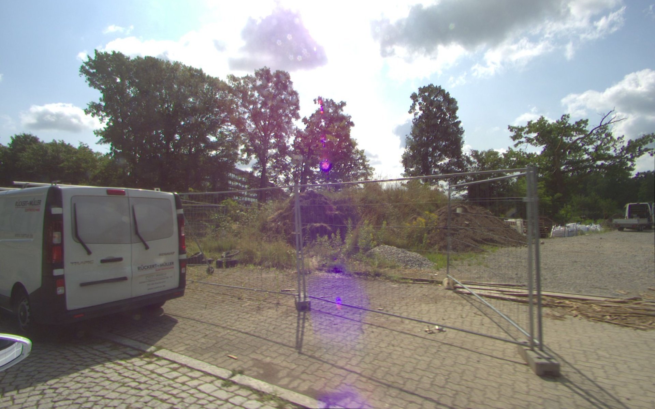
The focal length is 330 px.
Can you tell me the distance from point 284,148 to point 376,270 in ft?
166

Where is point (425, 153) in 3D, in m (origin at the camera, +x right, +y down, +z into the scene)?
(16.18, -9.17, 55.57)

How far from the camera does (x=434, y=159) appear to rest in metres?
56.3

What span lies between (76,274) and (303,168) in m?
55.9

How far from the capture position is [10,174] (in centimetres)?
7743

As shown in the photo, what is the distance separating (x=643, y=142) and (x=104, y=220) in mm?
64916

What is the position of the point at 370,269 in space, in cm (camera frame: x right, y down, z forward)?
(117, 154, 911)

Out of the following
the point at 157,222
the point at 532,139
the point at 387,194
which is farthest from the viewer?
the point at 532,139

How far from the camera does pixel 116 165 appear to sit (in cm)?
5434

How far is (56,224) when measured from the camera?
3927mm

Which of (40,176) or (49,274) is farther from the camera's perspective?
(40,176)

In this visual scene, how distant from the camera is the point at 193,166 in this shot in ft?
185

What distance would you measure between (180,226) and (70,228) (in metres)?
1.49

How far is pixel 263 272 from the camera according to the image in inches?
349

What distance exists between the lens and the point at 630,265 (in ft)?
31.5

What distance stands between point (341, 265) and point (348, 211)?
17.0 feet

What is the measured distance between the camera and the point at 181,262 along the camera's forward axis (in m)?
5.28

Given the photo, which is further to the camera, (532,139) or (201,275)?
(532,139)

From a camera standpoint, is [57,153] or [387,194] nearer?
[387,194]

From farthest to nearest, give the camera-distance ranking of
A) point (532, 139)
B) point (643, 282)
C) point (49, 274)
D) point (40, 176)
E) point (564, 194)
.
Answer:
point (40, 176)
point (532, 139)
point (564, 194)
point (643, 282)
point (49, 274)

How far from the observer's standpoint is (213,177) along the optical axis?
2164 inches

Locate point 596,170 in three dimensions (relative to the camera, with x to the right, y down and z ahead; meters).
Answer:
(41.63, -6.05, 51.85)

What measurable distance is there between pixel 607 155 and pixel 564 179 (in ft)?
19.8
